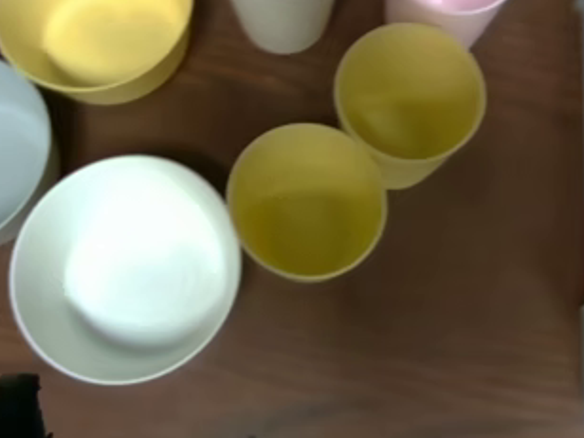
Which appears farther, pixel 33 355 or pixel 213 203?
pixel 33 355

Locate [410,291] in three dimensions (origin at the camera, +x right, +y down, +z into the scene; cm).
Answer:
(7.0, 4.2, 36.4)

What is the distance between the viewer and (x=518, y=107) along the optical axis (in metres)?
0.39

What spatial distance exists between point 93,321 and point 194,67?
17.2 centimetres

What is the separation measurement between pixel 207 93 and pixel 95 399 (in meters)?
0.20

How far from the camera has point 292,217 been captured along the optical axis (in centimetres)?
37.5

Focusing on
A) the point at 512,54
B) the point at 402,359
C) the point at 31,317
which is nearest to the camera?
the point at 31,317

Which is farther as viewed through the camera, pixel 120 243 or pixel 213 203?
pixel 120 243

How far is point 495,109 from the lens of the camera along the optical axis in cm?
39.0

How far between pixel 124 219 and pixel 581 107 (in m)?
0.30

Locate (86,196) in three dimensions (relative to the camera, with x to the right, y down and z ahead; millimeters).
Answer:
(-117, -13, 357)

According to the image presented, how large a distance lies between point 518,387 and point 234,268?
0.572 ft

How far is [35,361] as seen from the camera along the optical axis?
0.36 m

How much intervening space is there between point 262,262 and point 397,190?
0.13 m

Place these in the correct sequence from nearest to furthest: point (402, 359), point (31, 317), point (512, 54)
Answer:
1. point (31, 317)
2. point (402, 359)
3. point (512, 54)

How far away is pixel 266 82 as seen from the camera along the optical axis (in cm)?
40.1

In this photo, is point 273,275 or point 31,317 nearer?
point 31,317

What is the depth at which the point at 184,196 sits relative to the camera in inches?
13.98

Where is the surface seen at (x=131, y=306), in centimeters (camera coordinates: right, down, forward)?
(-9.3, 5.0, 36.8)

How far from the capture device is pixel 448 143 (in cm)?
33.5

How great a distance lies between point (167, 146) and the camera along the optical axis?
39.4cm

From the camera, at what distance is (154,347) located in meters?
0.36

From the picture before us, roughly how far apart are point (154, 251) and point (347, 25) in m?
0.20
